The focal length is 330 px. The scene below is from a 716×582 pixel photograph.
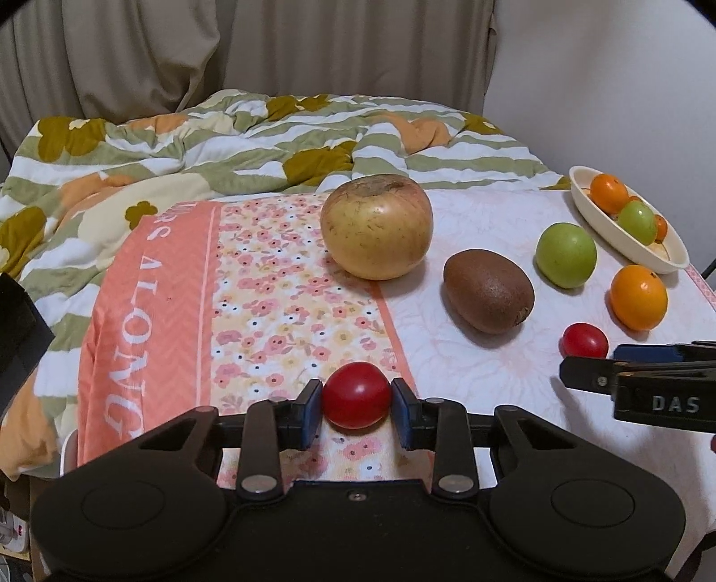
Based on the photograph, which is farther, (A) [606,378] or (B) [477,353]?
(B) [477,353]

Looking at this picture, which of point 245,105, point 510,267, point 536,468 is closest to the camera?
point 536,468

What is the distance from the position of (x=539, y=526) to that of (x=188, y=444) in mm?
83

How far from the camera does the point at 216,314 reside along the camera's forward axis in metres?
0.19

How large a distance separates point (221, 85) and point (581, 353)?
138.7 cm

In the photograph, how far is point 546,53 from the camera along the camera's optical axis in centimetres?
76.9

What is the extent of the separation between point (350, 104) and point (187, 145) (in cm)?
54.5

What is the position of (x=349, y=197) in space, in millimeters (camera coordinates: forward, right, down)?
(190, -5, -67)

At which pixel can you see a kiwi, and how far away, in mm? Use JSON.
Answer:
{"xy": [488, 292], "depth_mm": 179}

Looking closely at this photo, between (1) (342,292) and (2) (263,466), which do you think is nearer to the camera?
(2) (263,466)

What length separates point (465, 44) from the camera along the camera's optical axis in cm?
104.8

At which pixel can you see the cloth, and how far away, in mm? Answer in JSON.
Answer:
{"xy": [278, 286], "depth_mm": 213}

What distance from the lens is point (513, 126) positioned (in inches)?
42.75

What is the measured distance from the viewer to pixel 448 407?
0.10 m

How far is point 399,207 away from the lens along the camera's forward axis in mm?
186

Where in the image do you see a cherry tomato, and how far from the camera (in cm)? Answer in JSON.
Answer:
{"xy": [356, 395], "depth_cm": 14.0}

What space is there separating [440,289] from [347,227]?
0.08m

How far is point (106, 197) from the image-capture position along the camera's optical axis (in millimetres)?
517

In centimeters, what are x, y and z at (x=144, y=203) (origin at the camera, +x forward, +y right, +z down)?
(51.8, -40.7, -20.6)

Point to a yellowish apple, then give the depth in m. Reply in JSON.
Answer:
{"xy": [377, 225], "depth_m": 0.184}

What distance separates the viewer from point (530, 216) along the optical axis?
0.992ft
